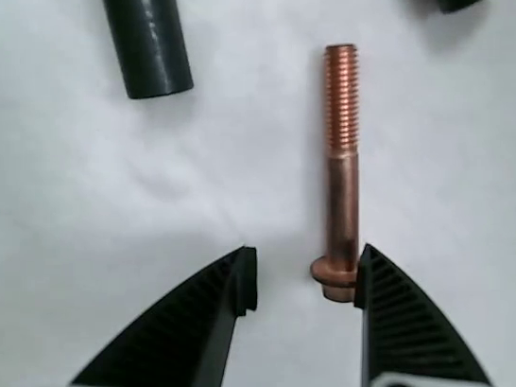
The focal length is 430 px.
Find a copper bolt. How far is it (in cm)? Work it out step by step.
Position in the image: (341, 162)
Edges: (332, 300), (348, 44)
Size in the image = sqrt((348 - 332)^2 + (300 - 44)^2) = 256 px
Real size ≈ 8.1 cm
Depth = focal length * real size / size in the image = 430 * 8.1 / 256 = 13.6 cm
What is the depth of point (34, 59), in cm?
12.8
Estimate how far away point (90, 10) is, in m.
0.123
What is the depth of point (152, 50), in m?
0.108
